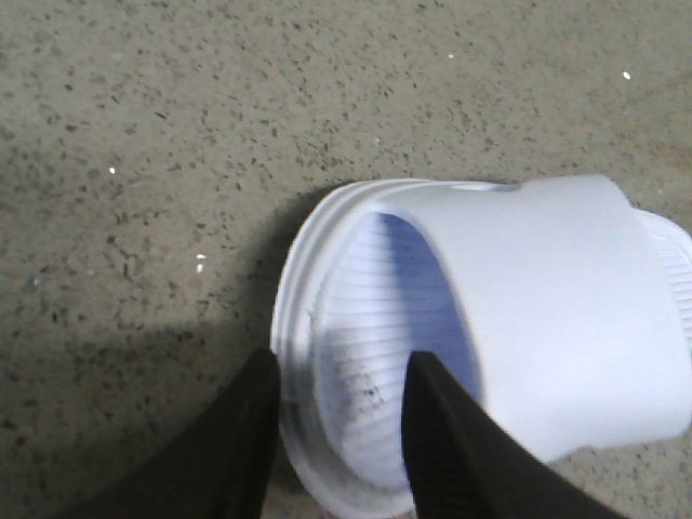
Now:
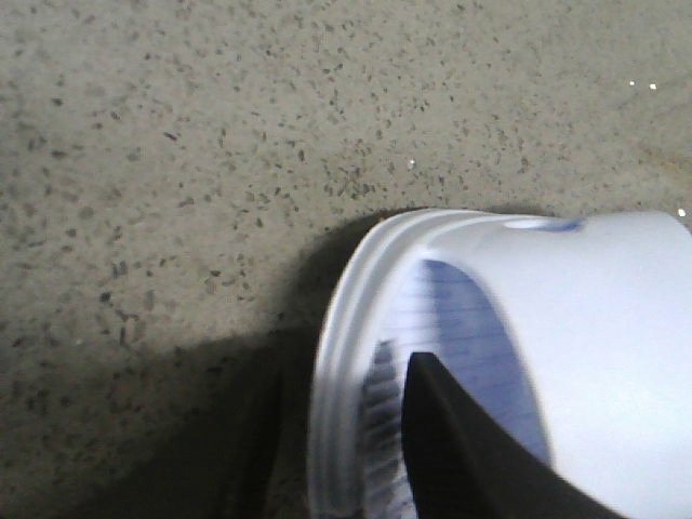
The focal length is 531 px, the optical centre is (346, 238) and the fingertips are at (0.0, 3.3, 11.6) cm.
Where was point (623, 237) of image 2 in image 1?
[556, 193]
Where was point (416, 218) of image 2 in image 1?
[374, 183]
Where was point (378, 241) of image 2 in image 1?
[337, 200]
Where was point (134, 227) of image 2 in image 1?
[133, 186]
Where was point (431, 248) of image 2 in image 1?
[380, 202]
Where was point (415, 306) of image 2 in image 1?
[371, 255]
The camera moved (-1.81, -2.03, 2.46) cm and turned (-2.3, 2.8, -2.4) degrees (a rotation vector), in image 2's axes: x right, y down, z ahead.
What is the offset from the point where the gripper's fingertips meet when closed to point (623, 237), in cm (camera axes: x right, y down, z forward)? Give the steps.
Same point in image 1: (556, 193)
Lens distortion: small
Corrected for the turn = (556, 193) rotated by (2.3, -2.8, 2.4) degrees = (529, 181)
Parallax in x = 529 - 623 = -94 px
Pixels from centre = 529 - 346 = 183 px
Depth = (focal length × move right - pixels from centre × move ahead) / parallax = (531 × (-1.81) - 183 × 2.46) / (-94) = (-961.11 - 450.18) / (-94) = -1411.29 / (-94) = 15.0 cm
Right of the camera = (x - centre x) × depth / focal length = (623 - 346) × 15.0 / 531 = 7.8 cm
Down from the camera = (y - centre y) × depth / focal length = (237 - 238) × 15.0 / 531 = 0.0 cm
From the fingertips = (right, down, depth) - fingertips = (7.8, 0.0, 15.0) - (0.0, 3.3, 11.6) = (7.8, -3.3, 3.4) cm
Would the fingertips close on that exact spot? no
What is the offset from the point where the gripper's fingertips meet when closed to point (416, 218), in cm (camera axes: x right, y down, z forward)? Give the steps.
Same point in image 1: (374, 183)
Lens distortion: small
Corrected for the turn = (374, 183) rotated by (2.3, -2.8, 2.4) degrees = (351, 162)
Parallax in x = 351 - 416 = -65 px
Pixels from centre = 351 - 346 = 5 px
Depth = (focal length × move right - pixels from centre × move ahead) / parallax = (531 × (-1.81) - 5 × 2.46) / (-65) = (-961.11 - 12.3) / (-65) = -973.41 / (-65) = 15.0 cm
Right of the camera = (x - centre x) × depth / focal length = (416 - 346) × 15.0 / 531 = 2.0 cm
Down from the camera = (y - centre y) × depth / focal length = (218 - 238) × 15.0 / 531 = -0.6 cm
From the fingertips = (right, down, depth) - fingertips = (2.0, -0.6, 15.0) - (0.0, 3.3, 11.6) = (2.0, -3.9, 3.4) cm
Would the fingertips close on that exact spot? no
